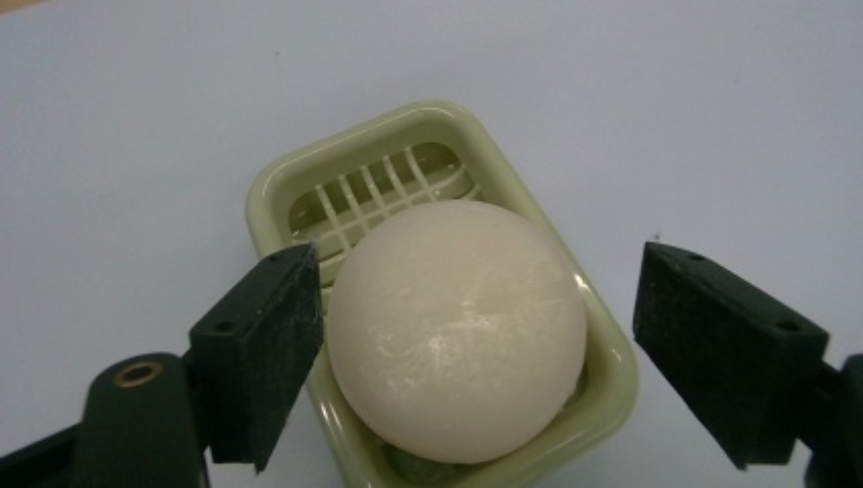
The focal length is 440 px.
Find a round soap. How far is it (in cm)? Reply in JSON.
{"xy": [456, 320], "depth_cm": 10.4}
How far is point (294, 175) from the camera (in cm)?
14.6
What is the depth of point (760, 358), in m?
0.066
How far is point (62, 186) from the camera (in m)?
0.181
